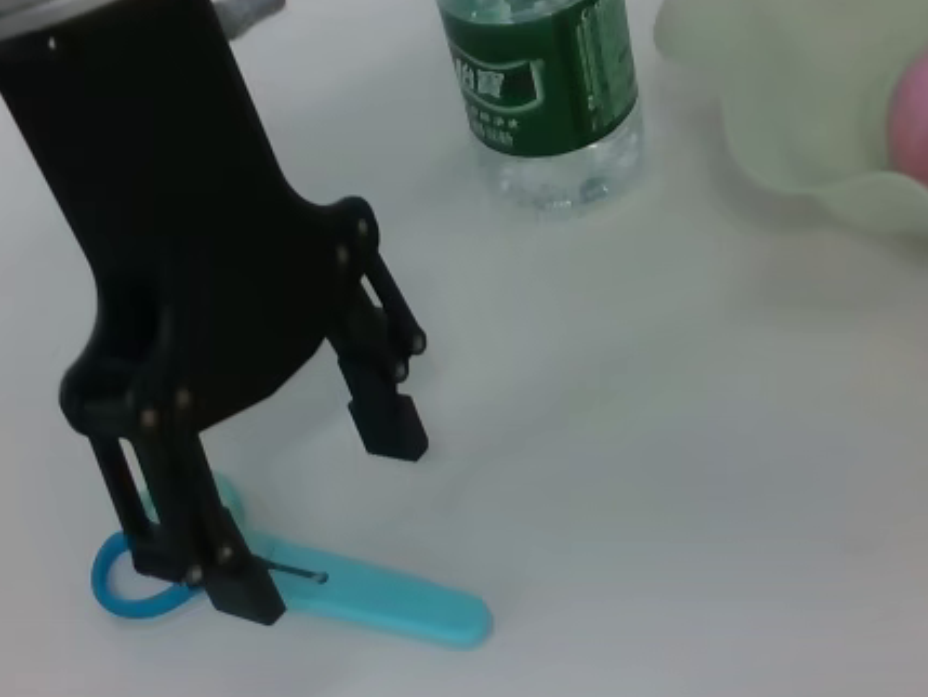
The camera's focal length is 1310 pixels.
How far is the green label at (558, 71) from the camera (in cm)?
42.1
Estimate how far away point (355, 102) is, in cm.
52.6
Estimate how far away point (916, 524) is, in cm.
34.7
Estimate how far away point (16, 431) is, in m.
0.444
